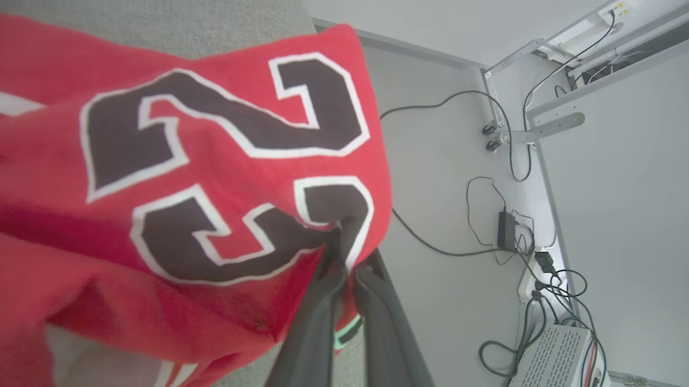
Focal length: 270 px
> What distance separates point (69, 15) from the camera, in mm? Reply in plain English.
Point (69, 15) appears at a camera distance of 164 mm.
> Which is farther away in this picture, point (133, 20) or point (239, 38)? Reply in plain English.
When point (133, 20) and point (239, 38) are compared by camera distance, the farther is point (239, 38).
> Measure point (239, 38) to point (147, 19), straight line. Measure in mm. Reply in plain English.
Point (147, 19) lies at a distance from point (239, 38) of about 69 mm.
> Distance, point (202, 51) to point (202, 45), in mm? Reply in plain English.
The Euclidean distance from point (202, 51) to point (202, 45) measures 6 mm.
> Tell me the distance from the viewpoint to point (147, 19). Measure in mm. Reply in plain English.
From the lens, point (147, 19) is about 193 mm away.
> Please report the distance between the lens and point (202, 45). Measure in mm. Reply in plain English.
From the lens, point (202, 45) is about 211 mm away.
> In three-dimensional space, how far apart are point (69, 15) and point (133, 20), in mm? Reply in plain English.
The Euclidean distance from point (69, 15) to point (133, 20) measures 37 mm.
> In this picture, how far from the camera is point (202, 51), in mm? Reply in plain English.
Point (202, 51) has a depth from the camera of 209 mm.
